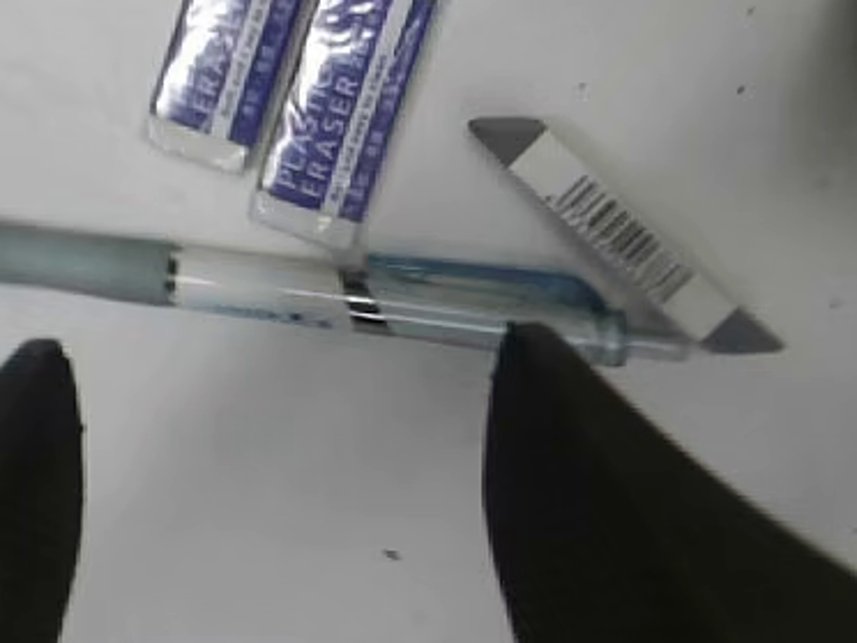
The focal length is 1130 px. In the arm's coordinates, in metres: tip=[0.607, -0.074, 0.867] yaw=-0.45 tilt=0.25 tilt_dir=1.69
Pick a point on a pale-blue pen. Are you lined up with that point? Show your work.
Pale-blue pen: at (249, 282)
Going straight down, the gripper lands at: (341, 233)
Offset right in the image ~ -0.016 m
Offset up in the image ~ -0.011 m
Image right, in the arm's axes = (cos(yaw), sin(yaw)) = (cos(-0.45), sin(-0.45)) = (0.900, -0.435)
Image up, in the arm's axes = (-sin(yaw), cos(yaw)) = (0.435, 0.900)
Move = offset right * image right + offset up * image up = -0.016 * (0.900, -0.435) + (-0.011) * (0.435, 0.900) = (-0.019, -0.003) m
Target = tip + move = (0.607, -0.074) + (-0.019, -0.003) = (0.588, -0.077) m
Distance to move = sqrt((-0.019)**2 + (-0.003)**2) = 0.019 m
Lined up (within 0.02 m)? 0.019 < 0.02, so yes
